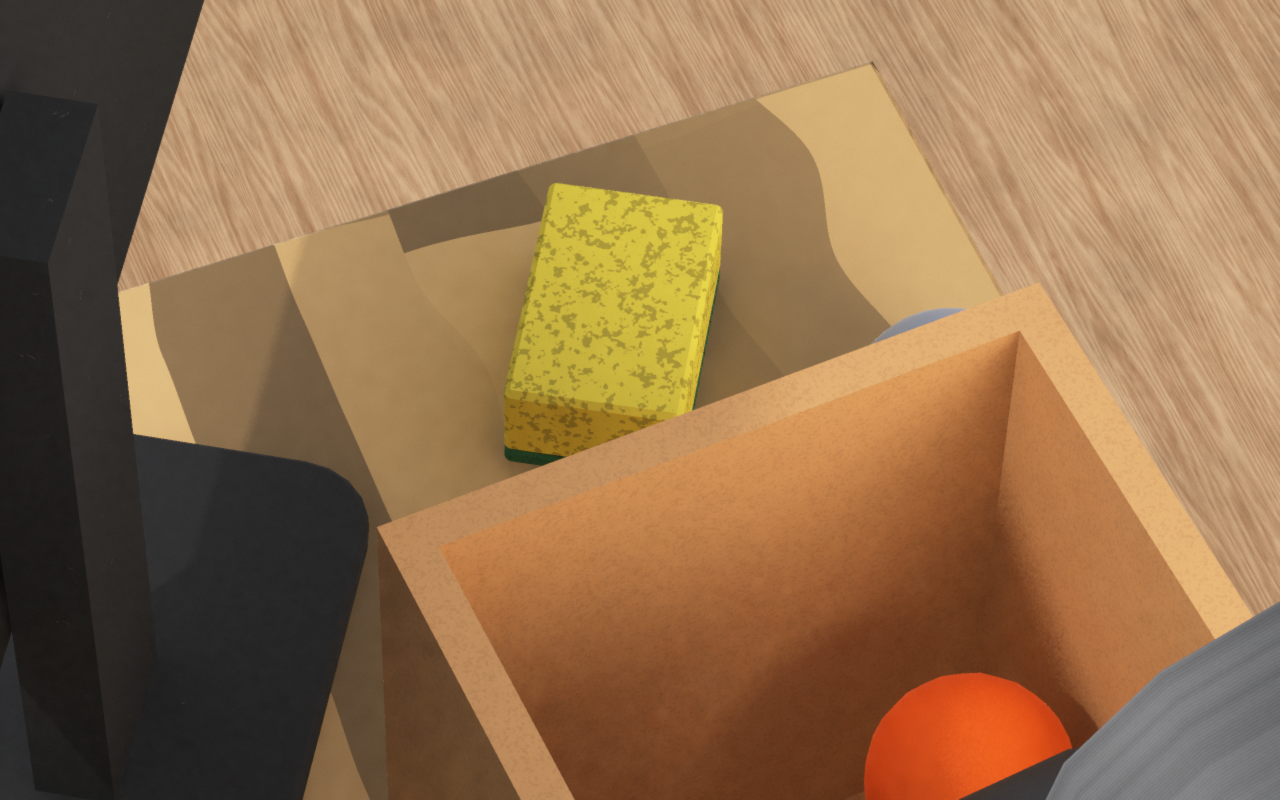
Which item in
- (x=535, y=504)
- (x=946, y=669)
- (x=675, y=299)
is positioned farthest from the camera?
(x=675, y=299)

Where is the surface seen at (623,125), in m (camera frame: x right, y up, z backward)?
(-0.009, 0.149, -2.807)

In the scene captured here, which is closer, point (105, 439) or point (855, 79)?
point (105, 439)

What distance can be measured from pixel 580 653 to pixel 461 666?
0.10 metres

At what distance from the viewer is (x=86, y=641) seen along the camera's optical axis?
1506 millimetres

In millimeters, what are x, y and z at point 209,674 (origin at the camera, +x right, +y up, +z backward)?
(-134, -85, -1606)

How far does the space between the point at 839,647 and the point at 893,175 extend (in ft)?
0.88

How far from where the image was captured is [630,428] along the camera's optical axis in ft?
5.38

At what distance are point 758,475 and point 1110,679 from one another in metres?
0.12

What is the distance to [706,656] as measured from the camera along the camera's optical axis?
1.49 m

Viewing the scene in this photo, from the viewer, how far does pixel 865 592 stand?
1.50 m

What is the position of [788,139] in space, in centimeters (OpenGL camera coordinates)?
(5.0, 8.8, -174.8)

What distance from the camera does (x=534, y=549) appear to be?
4.603 feet

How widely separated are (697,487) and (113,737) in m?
0.24

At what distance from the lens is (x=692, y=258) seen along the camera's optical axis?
167.1cm

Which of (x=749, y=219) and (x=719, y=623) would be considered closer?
(x=719, y=623)

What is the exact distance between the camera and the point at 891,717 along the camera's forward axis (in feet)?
4.81

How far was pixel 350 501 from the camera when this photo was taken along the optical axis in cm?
164.5

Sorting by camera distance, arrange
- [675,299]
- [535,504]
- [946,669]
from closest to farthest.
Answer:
[535,504]
[946,669]
[675,299]

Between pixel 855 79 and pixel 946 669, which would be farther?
pixel 855 79

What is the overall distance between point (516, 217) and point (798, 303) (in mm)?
100

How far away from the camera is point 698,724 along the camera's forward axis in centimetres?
151.6

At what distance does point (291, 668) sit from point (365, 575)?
48mm
